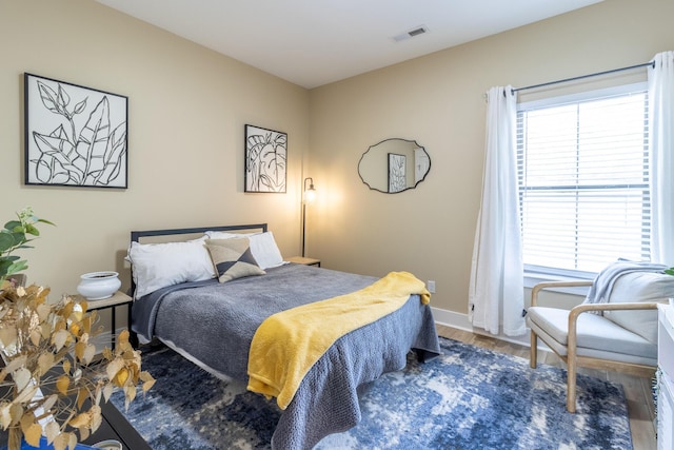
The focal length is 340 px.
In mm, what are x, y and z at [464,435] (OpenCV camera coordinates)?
(680, 1119, 1824)

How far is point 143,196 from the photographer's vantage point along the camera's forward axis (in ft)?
9.81

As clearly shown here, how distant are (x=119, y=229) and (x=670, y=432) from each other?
357cm

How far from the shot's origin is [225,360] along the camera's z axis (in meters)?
1.94

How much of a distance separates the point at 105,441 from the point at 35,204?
2234 millimetres

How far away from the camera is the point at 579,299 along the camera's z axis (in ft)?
9.14

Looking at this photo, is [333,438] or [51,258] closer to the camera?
[333,438]

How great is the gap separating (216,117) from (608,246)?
3.67 m

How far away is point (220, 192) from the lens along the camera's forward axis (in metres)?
3.58

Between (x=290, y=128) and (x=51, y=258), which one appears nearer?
(x=51, y=258)

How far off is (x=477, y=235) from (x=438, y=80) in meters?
1.59

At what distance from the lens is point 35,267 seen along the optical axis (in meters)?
2.42

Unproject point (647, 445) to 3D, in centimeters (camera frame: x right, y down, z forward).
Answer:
(158, 112, 175)

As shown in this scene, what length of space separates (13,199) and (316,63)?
289cm

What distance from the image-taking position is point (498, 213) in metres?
2.98

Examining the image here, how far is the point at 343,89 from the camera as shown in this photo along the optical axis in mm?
4180

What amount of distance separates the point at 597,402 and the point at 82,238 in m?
3.74

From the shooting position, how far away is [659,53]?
2393 mm

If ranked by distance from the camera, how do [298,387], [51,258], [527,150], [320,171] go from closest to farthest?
1. [298,387]
2. [51,258]
3. [527,150]
4. [320,171]

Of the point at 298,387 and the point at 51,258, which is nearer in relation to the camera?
the point at 298,387

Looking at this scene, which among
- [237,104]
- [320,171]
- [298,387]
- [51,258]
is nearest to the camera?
[298,387]

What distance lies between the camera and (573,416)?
198cm

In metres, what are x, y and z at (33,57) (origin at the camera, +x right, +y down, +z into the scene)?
(-2.10, -1.16, 2.38)
